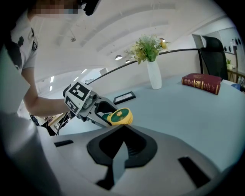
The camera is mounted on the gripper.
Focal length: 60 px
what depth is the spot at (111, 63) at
508.1 cm from the camera.

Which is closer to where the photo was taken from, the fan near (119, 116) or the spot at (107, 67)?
It's the fan near (119, 116).

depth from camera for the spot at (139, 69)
I'd estimate 55.4 cm.

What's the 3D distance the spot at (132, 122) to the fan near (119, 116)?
5.2 cm or so.

